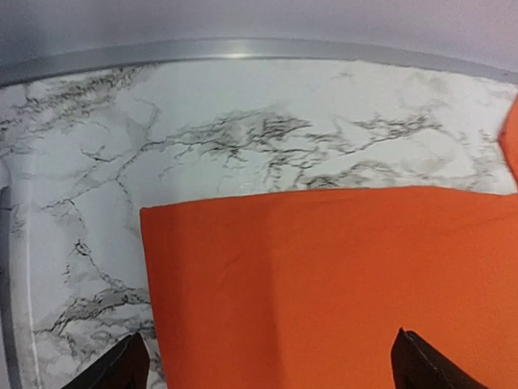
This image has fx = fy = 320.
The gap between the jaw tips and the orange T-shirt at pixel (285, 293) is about 13 centimeters.
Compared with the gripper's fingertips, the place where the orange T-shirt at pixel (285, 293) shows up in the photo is higher.
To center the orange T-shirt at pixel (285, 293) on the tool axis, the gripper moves 1 centimeter right and 8 centimeters down.
